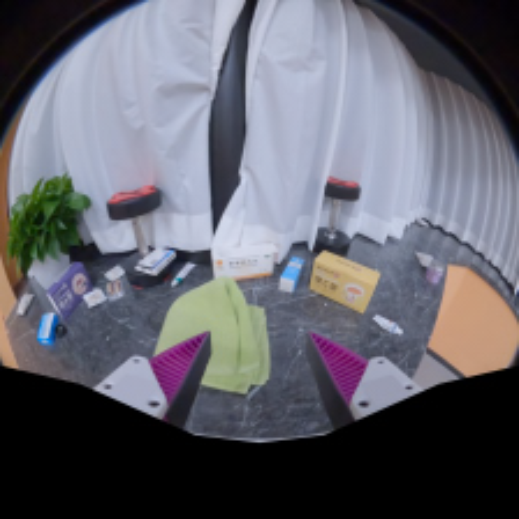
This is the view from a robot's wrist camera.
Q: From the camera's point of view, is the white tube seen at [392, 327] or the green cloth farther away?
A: white tube
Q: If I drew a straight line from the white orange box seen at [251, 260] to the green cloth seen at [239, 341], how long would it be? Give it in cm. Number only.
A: 26.1
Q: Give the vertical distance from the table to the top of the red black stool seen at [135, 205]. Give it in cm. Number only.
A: 26.1
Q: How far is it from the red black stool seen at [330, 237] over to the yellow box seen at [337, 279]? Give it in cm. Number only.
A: 28.7
